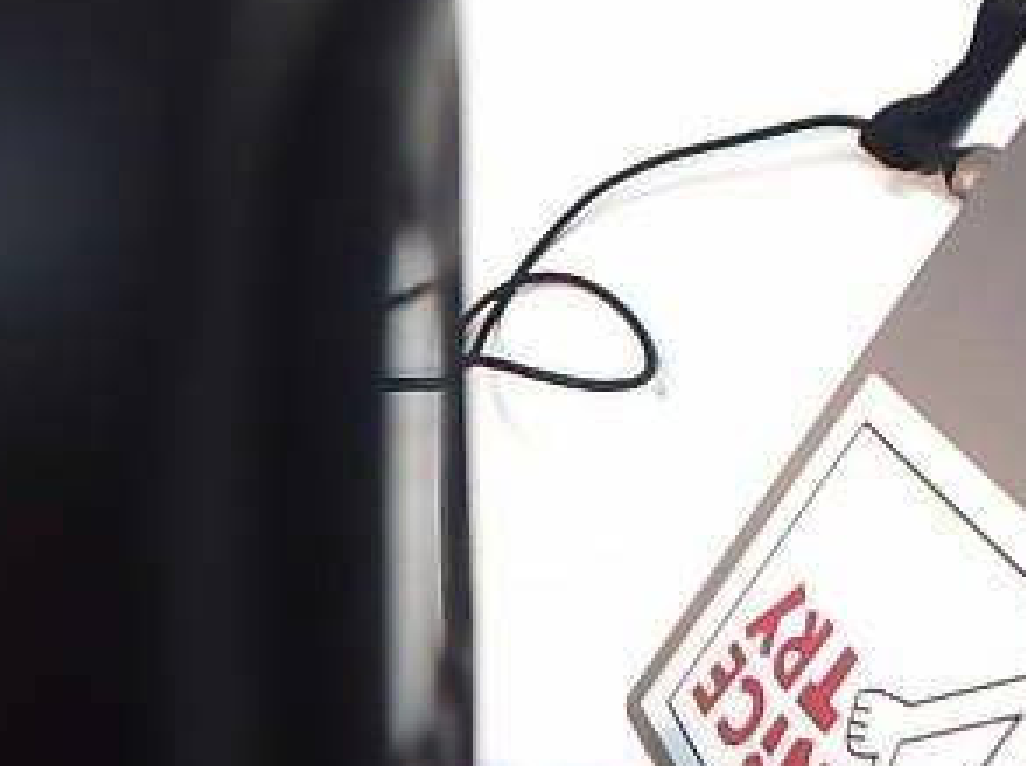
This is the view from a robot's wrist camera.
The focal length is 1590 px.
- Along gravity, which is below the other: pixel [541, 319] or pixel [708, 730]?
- Pixel [541, 319]
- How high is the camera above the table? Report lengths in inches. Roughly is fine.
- ~9 inches
